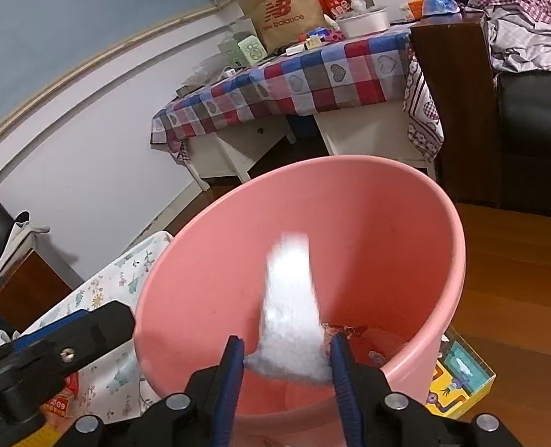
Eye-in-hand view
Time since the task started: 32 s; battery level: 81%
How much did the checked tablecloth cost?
I can't tell the tablecloth's price from the photo.

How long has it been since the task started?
32 seconds

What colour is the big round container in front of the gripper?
The container is pink.

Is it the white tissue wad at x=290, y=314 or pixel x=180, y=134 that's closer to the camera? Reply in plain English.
Out of the white tissue wad at x=290, y=314 and pixel x=180, y=134, closest to the camera is the white tissue wad at x=290, y=314.

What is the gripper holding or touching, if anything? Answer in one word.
Tissue

